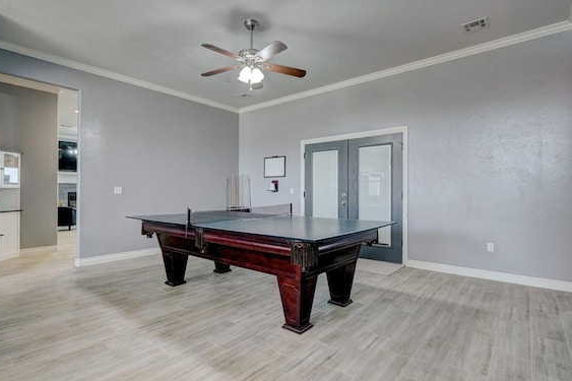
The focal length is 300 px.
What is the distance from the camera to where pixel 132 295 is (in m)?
3.25

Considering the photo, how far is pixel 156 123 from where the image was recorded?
5.58 m

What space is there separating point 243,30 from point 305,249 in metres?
2.87

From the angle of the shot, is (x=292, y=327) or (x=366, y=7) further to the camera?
(x=366, y=7)

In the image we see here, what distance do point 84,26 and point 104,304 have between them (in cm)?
318

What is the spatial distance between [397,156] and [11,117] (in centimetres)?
687

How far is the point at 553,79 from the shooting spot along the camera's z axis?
3.65m

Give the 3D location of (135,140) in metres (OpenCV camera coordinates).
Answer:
(-2.63, -0.86, 5.27)

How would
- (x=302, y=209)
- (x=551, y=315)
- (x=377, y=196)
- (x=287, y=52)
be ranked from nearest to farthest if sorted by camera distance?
(x=551, y=315) < (x=287, y=52) < (x=377, y=196) < (x=302, y=209)

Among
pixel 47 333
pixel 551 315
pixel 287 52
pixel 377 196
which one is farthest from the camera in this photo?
pixel 377 196

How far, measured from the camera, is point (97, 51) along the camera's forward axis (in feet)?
13.7

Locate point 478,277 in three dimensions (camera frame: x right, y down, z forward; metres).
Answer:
(2.54, 1.16, 4.02)

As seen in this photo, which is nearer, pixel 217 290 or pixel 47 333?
pixel 47 333

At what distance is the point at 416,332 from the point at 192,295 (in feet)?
7.34

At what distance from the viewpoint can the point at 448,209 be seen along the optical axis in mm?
4315

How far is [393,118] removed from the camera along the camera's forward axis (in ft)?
16.0

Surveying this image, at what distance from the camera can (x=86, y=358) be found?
6.53ft

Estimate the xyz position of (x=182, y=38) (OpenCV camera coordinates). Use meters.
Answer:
(-1.31, -1.92, 3.86)

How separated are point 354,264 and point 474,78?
3.11 m

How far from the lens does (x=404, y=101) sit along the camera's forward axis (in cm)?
476

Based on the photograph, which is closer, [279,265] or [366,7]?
[279,265]

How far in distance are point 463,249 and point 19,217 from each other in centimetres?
738

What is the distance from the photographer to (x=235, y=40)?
389 cm
